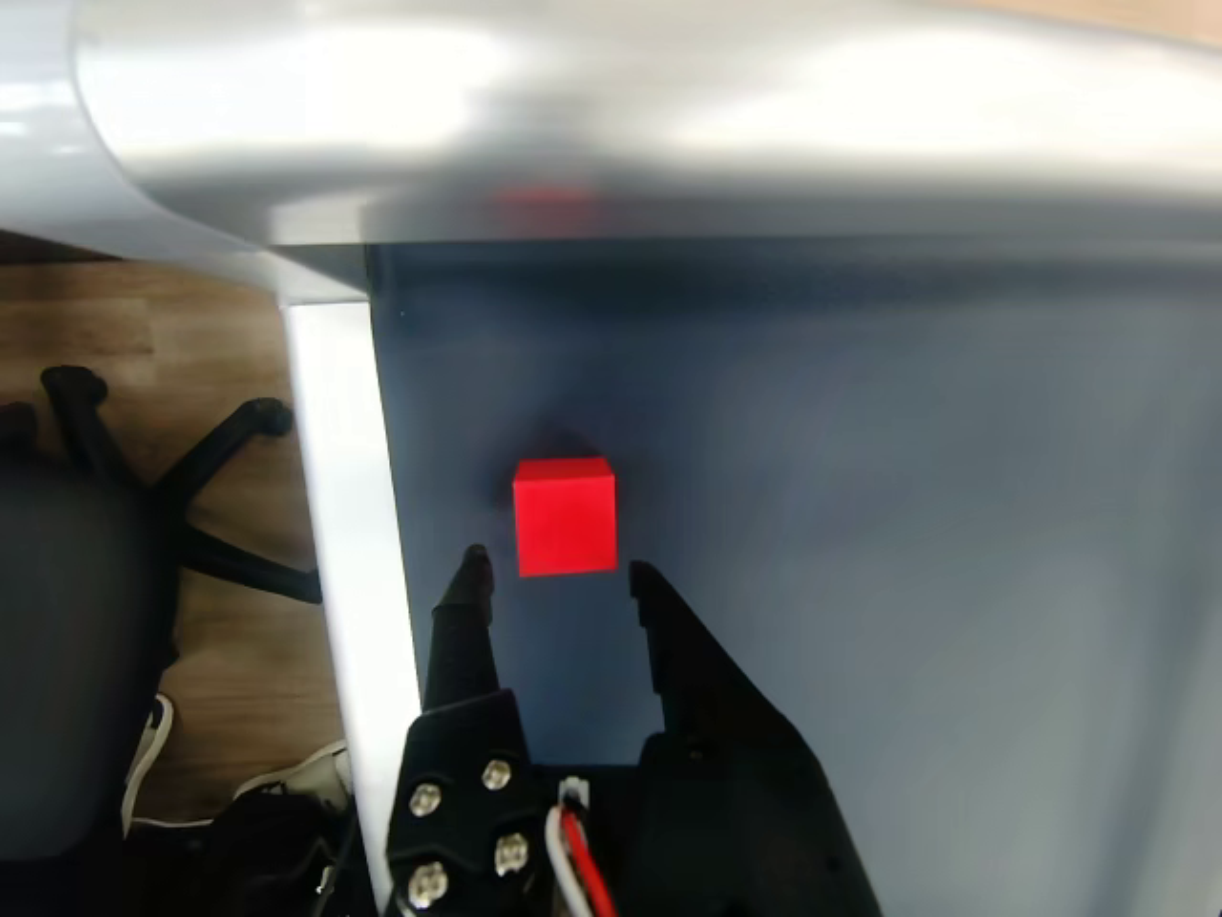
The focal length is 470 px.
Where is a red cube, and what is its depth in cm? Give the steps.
Location: (564, 516)
Edge pixels: (517, 518), (614, 514)
Size in the image = √((614 − 517)² + (518 − 514)²) = 97 px
Physical size ≈ 3.0 cm
Distance from the camera = focal length × physical size ÷ size in the image = 470 × 3.0 ÷ 97 = 14.5 cm
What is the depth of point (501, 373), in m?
0.175
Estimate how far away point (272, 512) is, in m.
0.924
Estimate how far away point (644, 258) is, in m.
0.176
